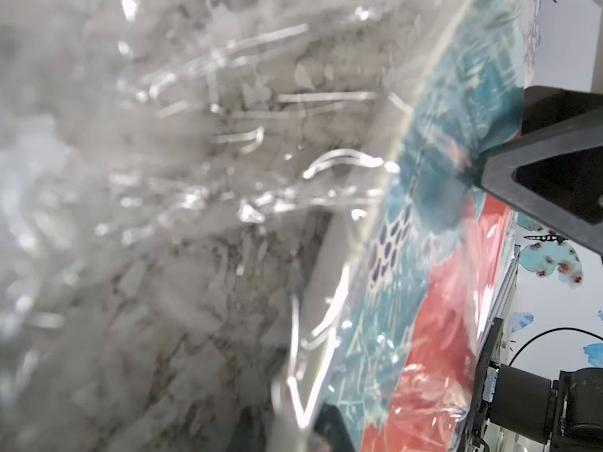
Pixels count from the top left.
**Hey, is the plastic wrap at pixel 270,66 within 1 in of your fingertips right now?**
No.

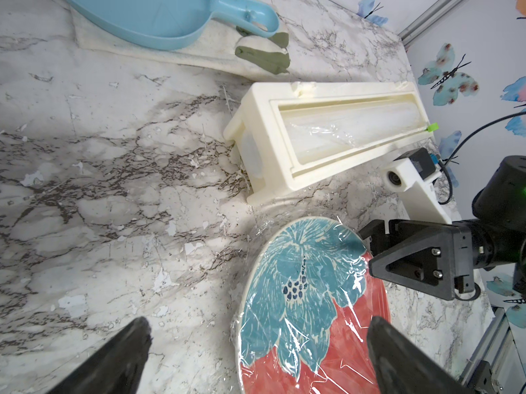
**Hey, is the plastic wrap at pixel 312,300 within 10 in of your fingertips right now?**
Yes.

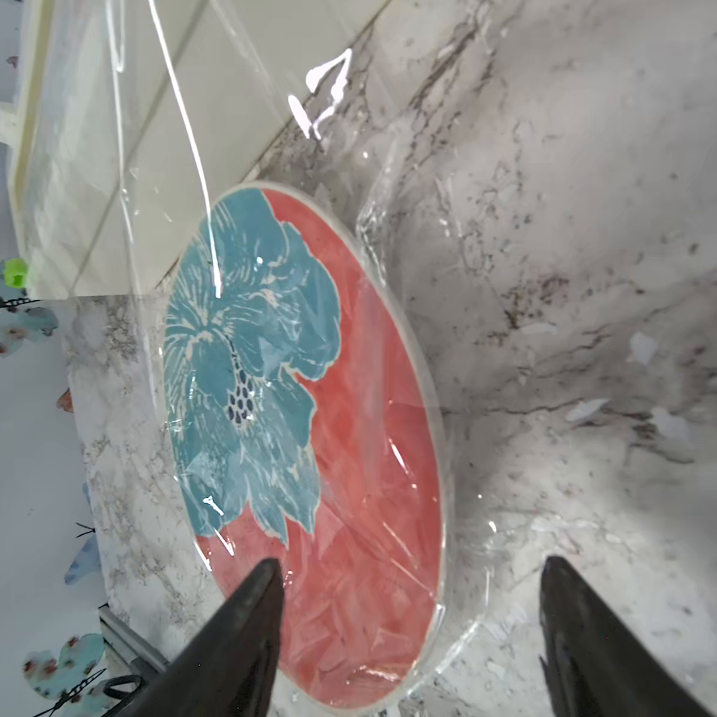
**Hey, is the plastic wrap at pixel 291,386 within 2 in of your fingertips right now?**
No.

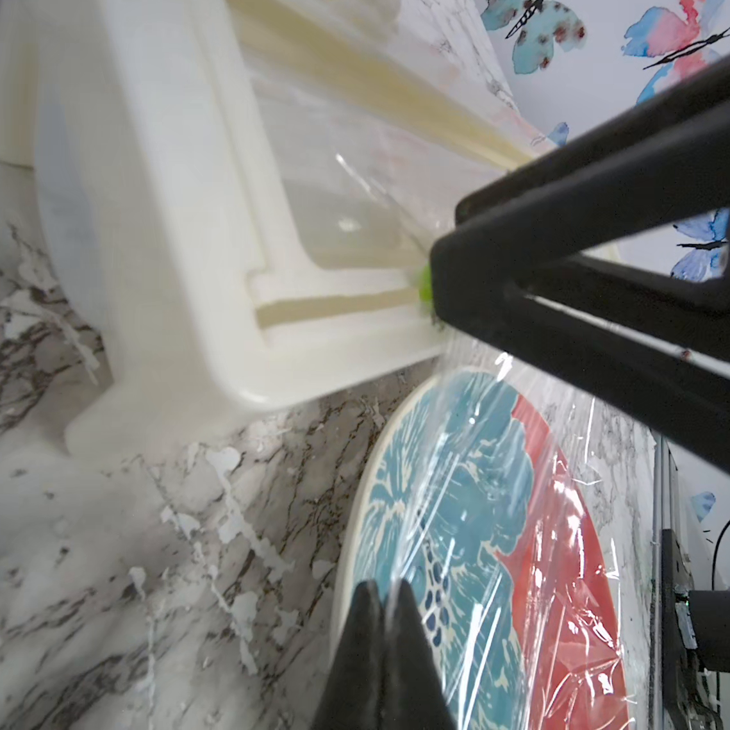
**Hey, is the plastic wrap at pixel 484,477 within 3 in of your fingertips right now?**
No.

